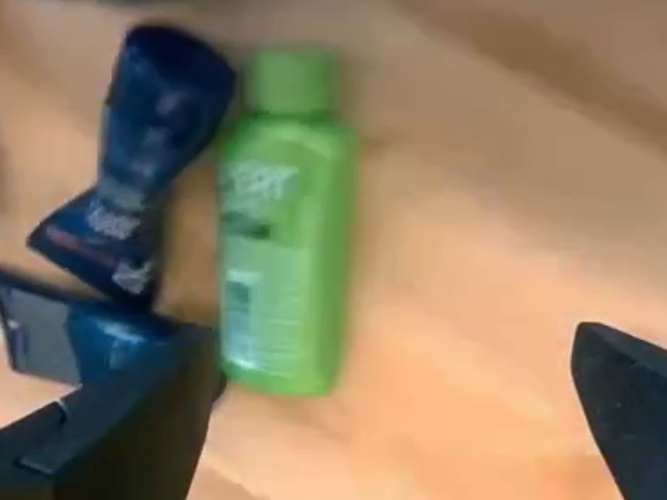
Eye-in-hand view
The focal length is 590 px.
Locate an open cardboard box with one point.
Open cardboard box not found.

